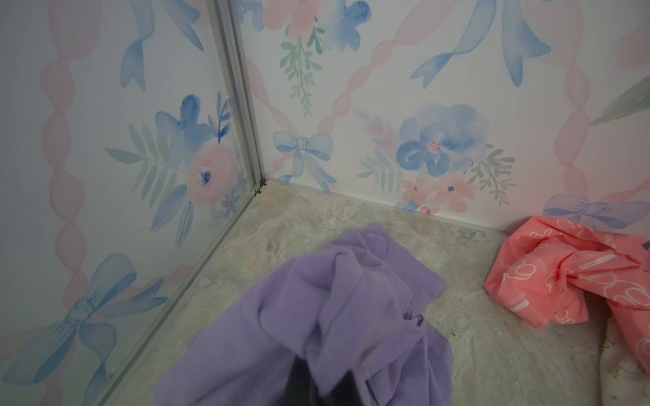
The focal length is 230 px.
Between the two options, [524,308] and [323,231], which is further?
[323,231]

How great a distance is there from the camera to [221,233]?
0.508 metres

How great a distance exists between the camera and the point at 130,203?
12.21 inches

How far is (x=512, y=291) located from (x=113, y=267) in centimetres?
56.6

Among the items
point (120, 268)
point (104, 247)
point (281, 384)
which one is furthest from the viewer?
point (120, 268)

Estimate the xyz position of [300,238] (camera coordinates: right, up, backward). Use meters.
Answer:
(-0.039, -0.056, -0.449)

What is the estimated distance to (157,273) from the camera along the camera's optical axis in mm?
379

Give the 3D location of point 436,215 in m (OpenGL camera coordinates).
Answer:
(0.265, -0.015, -0.518)

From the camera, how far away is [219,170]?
0.476 m

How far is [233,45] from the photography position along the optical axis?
39.5cm

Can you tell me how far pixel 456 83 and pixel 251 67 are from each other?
0.365 metres

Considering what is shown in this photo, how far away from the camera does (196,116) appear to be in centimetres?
39.1

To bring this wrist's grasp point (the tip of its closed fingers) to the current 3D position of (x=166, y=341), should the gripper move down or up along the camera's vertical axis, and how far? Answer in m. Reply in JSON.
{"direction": "down", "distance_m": 0.124}

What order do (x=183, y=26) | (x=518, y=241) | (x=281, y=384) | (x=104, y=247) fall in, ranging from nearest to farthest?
1. (x=281, y=384)
2. (x=104, y=247)
3. (x=183, y=26)
4. (x=518, y=241)

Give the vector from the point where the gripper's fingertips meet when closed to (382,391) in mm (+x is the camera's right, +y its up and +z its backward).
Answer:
(73, -146, -169)

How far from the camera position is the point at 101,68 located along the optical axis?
0.822ft

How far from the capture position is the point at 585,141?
0.358m

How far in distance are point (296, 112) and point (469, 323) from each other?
462 millimetres

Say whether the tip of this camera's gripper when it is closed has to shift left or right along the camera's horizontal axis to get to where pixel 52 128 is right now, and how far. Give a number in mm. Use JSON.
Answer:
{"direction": "left", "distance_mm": 258}

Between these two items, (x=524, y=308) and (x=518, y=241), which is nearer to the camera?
(x=524, y=308)

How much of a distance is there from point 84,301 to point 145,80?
0.887ft

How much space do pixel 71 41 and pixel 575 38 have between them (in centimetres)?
58.2

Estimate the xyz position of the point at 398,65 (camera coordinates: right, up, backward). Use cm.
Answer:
(12.8, 21.7, -37.0)

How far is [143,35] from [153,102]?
7.3 cm

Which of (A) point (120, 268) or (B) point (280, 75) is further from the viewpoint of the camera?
(B) point (280, 75)

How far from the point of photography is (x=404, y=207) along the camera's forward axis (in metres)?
0.530

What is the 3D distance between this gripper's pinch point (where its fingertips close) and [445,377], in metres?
0.295
